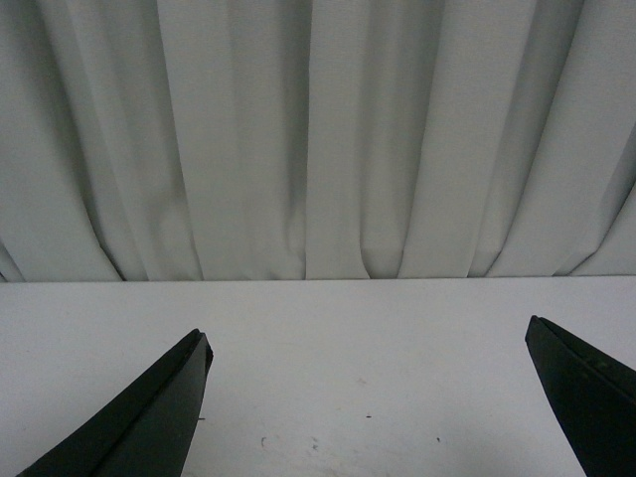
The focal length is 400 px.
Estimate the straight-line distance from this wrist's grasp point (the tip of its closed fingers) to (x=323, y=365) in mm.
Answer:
352

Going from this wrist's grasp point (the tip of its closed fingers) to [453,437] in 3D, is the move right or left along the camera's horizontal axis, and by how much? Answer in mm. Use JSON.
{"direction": "right", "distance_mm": 115}

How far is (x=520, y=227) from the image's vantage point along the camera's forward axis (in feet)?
1.62

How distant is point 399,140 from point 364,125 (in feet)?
0.15

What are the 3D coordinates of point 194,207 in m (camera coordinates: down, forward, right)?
(-0.044, 0.481, -0.151)

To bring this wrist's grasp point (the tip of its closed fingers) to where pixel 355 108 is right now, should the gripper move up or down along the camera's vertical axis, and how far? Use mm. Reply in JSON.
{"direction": "up", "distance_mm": 158}

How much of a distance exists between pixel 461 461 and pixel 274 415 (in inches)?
6.76

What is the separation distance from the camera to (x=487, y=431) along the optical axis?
1.187 ft

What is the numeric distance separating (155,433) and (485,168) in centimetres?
43.5

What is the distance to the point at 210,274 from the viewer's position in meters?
0.56

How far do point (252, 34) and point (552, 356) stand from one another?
0.38 metres

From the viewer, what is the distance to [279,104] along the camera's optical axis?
0.41m

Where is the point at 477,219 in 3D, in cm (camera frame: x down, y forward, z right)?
(-2.9, 47.8, 19.2)

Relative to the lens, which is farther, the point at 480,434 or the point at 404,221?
the point at 404,221

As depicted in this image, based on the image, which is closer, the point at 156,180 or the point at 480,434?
the point at 480,434

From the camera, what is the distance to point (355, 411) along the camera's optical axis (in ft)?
1.25

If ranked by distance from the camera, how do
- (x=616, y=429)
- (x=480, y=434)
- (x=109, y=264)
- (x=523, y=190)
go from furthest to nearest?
(x=109, y=264) > (x=523, y=190) > (x=480, y=434) > (x=616, y=429)

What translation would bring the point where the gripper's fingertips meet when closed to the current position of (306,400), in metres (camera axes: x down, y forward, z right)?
(0.135, 0.294, -0.020)

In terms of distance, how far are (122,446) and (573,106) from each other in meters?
0.48

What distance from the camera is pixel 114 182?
1.571 feet

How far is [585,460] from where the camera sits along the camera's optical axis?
8.2 centimetres

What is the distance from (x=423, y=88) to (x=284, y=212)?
0.692ft

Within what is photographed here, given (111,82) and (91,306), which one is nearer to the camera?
(111,82)

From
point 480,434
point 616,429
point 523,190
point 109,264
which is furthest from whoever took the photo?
point 109,264

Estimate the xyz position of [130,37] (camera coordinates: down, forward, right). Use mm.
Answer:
(-202, 383, -184)

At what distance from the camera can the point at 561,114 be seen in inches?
16.03

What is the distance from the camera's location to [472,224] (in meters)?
0.48
